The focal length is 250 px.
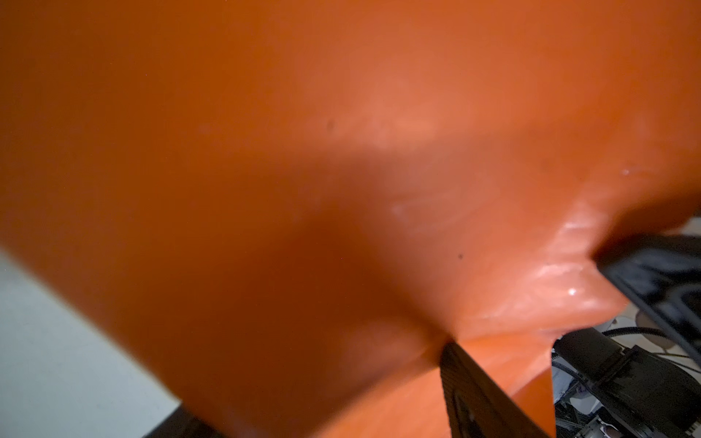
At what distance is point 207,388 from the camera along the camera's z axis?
0.07m

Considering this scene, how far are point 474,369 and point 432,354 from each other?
2.8cm

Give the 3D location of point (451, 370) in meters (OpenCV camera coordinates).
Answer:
(0.036, 0.050, 0.086)

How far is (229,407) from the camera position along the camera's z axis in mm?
80

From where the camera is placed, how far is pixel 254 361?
0.08 metres

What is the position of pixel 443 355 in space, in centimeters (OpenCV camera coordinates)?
(3.5, 4.8, 9.1)

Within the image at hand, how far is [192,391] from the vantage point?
8.1 cm

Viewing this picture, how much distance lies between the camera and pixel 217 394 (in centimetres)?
7.0

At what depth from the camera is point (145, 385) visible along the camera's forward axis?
133mm

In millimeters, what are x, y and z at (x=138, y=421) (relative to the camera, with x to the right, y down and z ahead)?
(-123, 111, 142)

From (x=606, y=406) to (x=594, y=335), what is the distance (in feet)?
0.27

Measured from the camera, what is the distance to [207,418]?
6.5 centimetres

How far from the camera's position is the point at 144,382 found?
0.13 m

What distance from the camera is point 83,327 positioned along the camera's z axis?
0.355 feet
